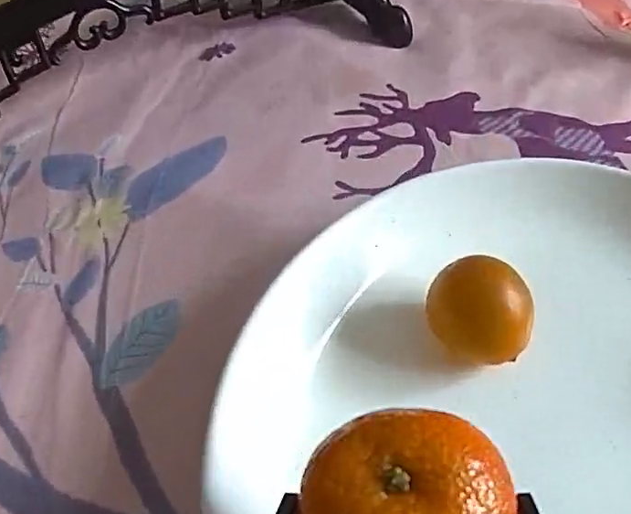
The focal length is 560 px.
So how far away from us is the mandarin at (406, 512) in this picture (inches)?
Around 4 in

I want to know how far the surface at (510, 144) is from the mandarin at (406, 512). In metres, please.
Around 0.23 m

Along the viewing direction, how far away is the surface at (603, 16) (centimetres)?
Around 40 cm

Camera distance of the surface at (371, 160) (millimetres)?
Around 275 mm

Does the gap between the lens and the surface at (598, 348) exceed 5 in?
Yes

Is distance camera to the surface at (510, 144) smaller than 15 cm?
No

